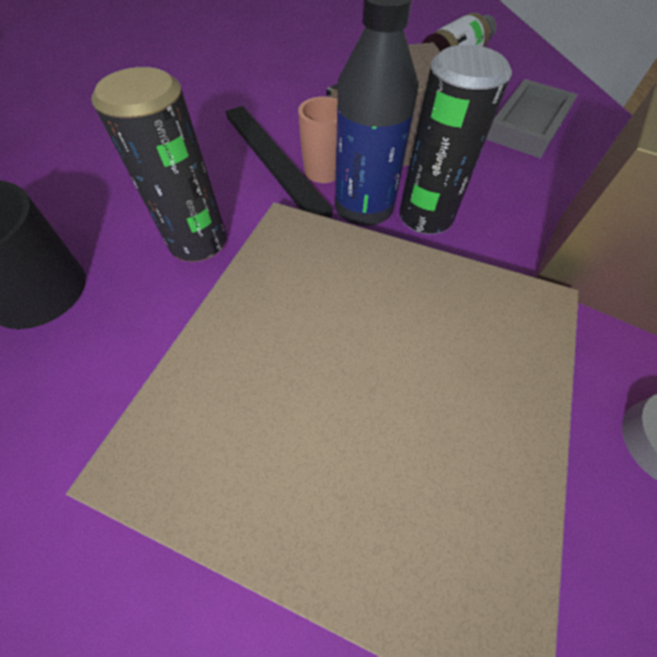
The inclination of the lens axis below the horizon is 59 degrees.
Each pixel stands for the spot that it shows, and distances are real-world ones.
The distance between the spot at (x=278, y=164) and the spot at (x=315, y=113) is 0.061 meters.
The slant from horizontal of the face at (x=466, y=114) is 90 degrees.
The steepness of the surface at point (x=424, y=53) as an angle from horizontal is 0 degrees.
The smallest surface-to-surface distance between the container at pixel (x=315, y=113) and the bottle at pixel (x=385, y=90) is 0.014 meters.
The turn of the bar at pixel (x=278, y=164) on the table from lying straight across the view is 59 degrees.
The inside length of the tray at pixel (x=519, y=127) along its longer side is 0.098 meters.
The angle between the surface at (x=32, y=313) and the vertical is 3 degrees.
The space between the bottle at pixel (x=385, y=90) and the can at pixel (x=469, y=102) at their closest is 0.005 meters.
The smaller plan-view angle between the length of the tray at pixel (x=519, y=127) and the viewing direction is 33 degrees.
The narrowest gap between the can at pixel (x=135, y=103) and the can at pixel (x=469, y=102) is 0.164 meters.
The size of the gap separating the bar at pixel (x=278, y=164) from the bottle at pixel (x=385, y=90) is 0.006 meters.
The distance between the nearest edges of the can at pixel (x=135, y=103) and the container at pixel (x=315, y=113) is 0.106 meters.
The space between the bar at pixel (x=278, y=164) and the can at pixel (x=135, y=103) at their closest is 0.075 meters.
